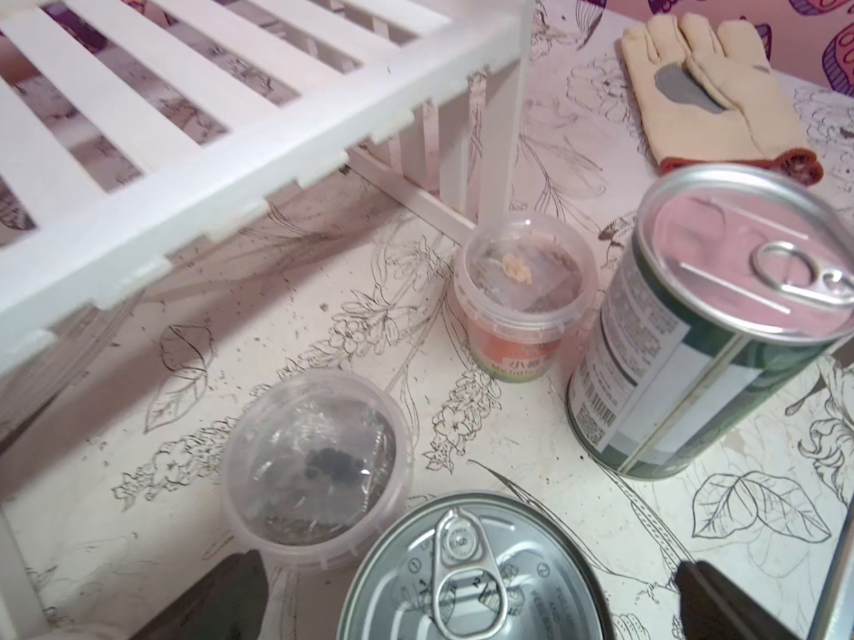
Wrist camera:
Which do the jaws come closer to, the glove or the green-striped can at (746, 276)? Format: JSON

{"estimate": "green-striped can"}

